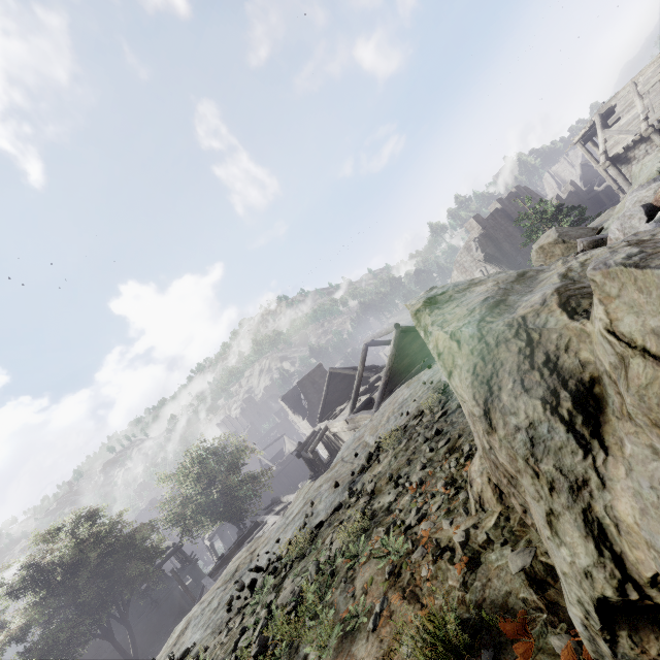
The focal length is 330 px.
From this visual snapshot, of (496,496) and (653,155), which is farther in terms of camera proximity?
(653,155)

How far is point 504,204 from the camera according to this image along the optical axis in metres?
36.2

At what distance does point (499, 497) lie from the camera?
2.19 metres

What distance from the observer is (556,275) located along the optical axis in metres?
1.66

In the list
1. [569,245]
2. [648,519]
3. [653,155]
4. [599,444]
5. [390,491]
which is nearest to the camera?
[648,519]

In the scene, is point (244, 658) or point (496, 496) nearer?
point (496, 496)

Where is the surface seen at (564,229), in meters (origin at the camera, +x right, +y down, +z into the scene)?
(4.85, -2.08, 6.82)

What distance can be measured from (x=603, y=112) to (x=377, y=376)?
1077 inches

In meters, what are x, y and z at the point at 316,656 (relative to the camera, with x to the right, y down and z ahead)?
(-0.09, 2.14, 2.17)

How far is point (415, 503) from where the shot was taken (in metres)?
2.93

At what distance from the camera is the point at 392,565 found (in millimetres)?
2463

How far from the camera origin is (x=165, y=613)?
31016 mm

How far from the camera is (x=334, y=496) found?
17.2ft

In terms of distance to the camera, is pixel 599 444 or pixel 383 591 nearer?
pixel 599 444

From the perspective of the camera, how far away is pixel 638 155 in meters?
22.1

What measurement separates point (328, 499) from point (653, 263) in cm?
539

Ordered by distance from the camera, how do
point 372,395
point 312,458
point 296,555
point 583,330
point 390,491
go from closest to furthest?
point 583,330, point 390,491, point 296,555, point 372,395, point 312,458

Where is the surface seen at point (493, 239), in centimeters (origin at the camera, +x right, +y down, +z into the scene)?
(1652, -912, 3334)

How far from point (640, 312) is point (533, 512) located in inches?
47.9

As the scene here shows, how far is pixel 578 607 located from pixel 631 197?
502 cm

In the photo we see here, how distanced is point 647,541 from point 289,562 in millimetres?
4123

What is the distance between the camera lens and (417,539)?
8.30 ft

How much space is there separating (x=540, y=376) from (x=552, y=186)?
10030cm
